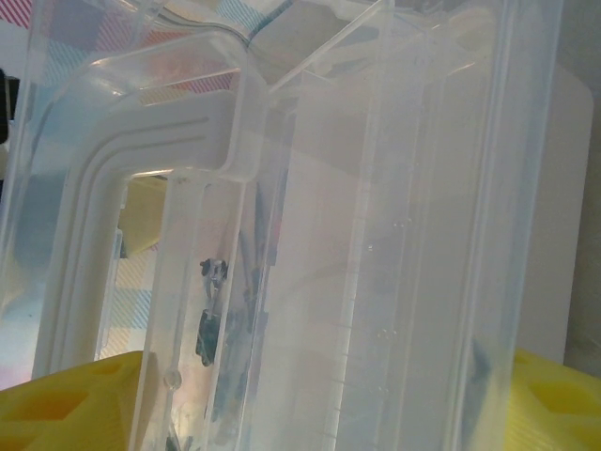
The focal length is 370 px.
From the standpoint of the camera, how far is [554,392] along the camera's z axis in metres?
0.067

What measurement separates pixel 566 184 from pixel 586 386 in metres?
0.136

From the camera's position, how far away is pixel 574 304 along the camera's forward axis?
16.0 cm

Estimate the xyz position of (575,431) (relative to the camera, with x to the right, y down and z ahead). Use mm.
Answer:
(44, 32, 58)

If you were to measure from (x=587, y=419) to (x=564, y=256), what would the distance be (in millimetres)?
131

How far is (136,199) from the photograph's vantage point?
22.8cm

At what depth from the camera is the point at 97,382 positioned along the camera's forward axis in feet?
0.236

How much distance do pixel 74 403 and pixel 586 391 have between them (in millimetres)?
94

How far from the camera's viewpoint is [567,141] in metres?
0.173

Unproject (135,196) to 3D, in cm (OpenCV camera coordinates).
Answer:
(-10.0, -1.9, 22.8)

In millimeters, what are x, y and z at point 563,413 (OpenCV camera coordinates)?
(45, 31, 61)

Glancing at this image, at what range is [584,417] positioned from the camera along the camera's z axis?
2.34 inches

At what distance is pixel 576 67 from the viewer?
0.175 m

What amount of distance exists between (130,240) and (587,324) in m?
0.244

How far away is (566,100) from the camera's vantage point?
0.579ft

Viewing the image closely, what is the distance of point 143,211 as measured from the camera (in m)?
0.229
